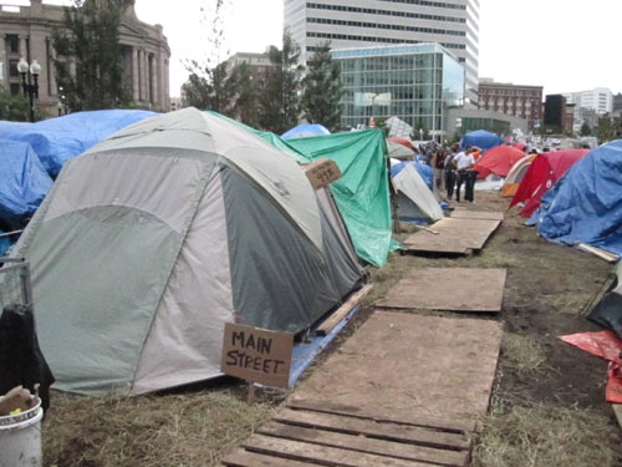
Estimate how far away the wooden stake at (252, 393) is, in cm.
391.1
